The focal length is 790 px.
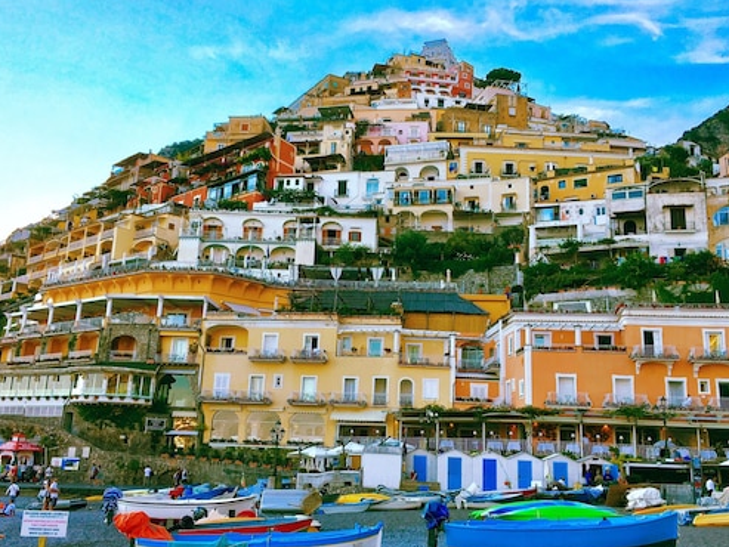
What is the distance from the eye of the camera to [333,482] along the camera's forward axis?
31421mm

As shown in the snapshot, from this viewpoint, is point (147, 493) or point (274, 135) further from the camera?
point (274, 135)

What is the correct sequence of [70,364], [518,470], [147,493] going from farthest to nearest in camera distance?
[70,364], [518,470], [147,493]

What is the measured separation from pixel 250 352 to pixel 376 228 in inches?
820

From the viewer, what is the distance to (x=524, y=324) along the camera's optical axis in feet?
128

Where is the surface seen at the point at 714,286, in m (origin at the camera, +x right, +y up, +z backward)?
(19.84, -0.71, -44.89)

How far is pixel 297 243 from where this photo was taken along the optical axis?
57.1 metres

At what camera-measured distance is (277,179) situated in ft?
227

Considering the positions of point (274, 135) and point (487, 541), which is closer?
point (487, 541)

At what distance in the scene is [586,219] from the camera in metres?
57.2

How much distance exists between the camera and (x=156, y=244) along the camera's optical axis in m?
60.9

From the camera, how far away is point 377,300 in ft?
158

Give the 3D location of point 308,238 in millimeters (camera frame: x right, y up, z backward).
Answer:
(-4081, 2527, -57649)

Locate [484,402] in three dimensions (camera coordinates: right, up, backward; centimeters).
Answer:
(613, -661, -4068)

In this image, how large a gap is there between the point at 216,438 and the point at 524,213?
31.2 meters

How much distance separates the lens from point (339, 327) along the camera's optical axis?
1659 inches

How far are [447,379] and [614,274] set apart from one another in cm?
1415

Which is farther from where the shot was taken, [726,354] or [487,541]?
[726,354]

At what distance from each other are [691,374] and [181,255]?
34.7m

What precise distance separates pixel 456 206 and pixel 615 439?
2855 centimetres

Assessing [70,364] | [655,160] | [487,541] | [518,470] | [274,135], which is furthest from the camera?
[274,135]

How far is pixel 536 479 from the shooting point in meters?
32.0

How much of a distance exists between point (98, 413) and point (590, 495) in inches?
1021
